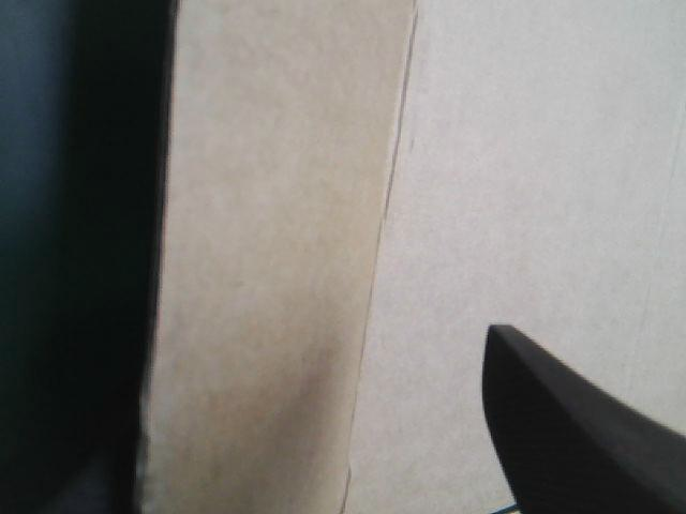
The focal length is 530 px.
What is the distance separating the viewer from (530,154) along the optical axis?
19.9 cm

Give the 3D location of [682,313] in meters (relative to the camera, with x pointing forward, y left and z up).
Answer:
(0.295, -0.189, -0.046)

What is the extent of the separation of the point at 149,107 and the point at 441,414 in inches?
5.67

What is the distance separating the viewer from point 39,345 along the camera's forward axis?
11.3cm

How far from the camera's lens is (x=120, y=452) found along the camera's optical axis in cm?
7.6

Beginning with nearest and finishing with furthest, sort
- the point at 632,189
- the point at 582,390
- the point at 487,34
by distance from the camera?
the point at 582,390 → the point at 487,34 → the point at 632,189

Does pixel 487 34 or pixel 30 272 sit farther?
pixel 487 34

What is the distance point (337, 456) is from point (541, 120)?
13.9 centimetres

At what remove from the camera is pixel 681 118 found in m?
0.260

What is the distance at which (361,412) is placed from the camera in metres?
0.170

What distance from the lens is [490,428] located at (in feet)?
0.380

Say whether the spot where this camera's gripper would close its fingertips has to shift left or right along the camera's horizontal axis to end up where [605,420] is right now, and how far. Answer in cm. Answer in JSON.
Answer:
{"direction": "right", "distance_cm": 3.7}

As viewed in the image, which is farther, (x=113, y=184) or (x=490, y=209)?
(x=490, y=209)

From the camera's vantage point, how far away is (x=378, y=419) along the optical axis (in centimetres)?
17.5

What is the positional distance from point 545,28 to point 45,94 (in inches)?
6.46

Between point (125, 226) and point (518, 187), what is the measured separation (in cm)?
14.0

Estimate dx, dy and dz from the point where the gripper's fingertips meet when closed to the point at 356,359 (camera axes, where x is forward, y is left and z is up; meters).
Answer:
(0.044, -0.004, -0.008)

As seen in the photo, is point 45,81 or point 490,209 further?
point 490,209

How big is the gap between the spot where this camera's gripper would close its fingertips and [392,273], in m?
0.055

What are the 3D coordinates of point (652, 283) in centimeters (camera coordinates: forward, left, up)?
(27.0, -15.8, -2.7)

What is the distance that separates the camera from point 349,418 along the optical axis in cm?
16.6

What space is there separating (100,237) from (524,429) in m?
0.095

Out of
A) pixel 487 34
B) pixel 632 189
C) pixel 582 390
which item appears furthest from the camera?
pixel 632 189

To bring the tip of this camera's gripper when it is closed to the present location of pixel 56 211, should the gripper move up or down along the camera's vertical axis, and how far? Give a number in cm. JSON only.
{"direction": "up", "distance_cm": 3.6}

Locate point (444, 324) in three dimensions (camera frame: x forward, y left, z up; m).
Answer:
(0.187, -0.037, -0.033)

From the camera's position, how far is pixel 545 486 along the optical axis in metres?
0.090

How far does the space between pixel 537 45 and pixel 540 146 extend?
0.036 metres
